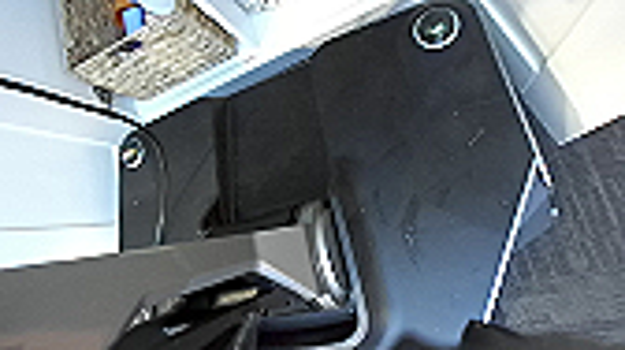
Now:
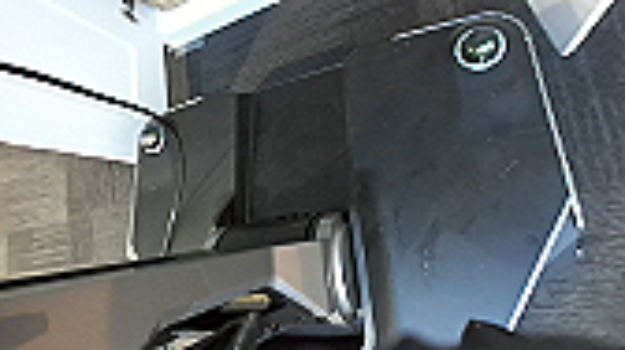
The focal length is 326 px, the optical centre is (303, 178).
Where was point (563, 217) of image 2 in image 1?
[531, 176]
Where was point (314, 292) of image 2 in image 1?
[301, 275]
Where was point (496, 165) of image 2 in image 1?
[464, 137]
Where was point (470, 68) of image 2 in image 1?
[429, 48]
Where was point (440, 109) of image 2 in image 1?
[406, 90]
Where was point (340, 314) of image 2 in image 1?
[332, 298]
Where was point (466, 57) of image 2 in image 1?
[425, 38]
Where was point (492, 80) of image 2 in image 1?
[451, 56]
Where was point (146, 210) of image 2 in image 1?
[132, 224]
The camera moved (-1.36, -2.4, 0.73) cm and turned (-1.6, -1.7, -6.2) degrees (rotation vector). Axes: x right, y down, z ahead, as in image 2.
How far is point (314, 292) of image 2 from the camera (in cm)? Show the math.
Match in image 1: (301, 275)
Lens distortion: small
With the camera's turn undone = (301, 275) rotated by (1.6, 1.7, 6.2) degrees = (301, 265)
Disparity in y = 265 − 292 = -27 px
Pixels from centre = 265 − 178 = 87 px
Depth = (focal length × move down − pixels from centre × move ahead) / disparity = (326 × (-2.4) − 87 × 0.73) / (-27) = (-782.4 − 63.51) / (-27) = -845.91 / (-27) = 31.3 cm
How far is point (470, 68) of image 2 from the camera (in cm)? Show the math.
Match in image 1: (429, 48)
Lens distortion: small
With the camera's turn undone = (429, 48) rotated by (1.6, 1.7, 6.2) degrees = (456, 51)
Disparity in y = 51 − 68 = -17 px
Pixels from centre = 51 − 178 = -127 px
Depth = (focal length × move down − pixels from centre × move ahead) / disparity = (326 × (-2.4) − (-127) × 0.73) / (-17) = (-782.4 − (-92.71)) / (-17) = -689.69 / (-17) = 40.6 cm
